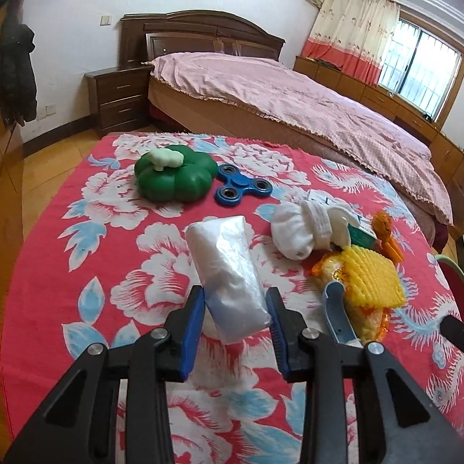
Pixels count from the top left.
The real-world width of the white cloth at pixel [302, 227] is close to 44 mm.
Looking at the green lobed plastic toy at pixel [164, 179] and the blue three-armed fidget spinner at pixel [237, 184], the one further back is the blue three-armed fidget spinner.
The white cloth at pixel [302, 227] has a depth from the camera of 186 mm.
